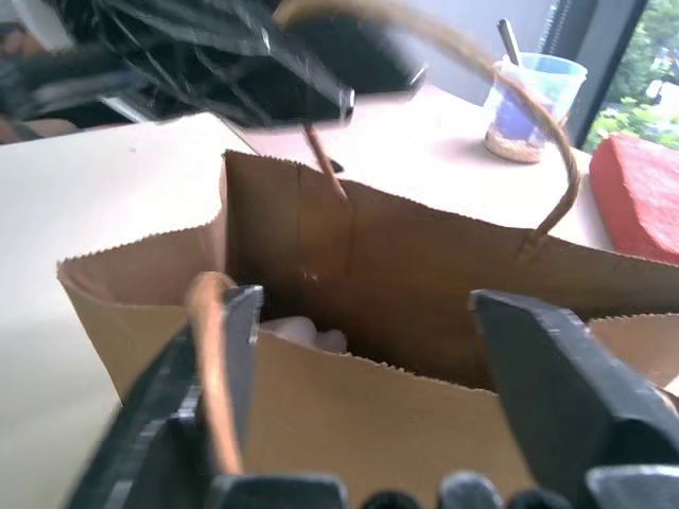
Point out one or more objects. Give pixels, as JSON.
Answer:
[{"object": "white plush toy", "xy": [302, 334]}]

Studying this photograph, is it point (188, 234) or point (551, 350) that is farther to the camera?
point (188, 234)

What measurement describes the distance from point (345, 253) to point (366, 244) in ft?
0.048

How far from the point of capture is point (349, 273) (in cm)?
22.9

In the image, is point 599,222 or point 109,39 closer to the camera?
point 109,39

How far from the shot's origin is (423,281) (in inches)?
8.29

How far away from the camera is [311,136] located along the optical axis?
0.579 ft

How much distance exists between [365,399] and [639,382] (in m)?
0.074

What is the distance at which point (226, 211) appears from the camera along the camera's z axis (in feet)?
0.700

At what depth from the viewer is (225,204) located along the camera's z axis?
0.208 m

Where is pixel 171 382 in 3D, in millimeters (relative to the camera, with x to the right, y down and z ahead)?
(-25, 20, 65)

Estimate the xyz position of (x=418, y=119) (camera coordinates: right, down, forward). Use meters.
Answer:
(0.128, -0.209, 0.642)

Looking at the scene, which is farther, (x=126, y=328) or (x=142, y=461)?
(x=126, y=328)

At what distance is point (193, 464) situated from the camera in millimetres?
64

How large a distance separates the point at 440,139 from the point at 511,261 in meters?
0.438

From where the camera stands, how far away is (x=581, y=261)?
0.551ft

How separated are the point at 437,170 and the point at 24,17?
443 millimetres

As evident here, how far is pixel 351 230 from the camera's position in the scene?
0.214m
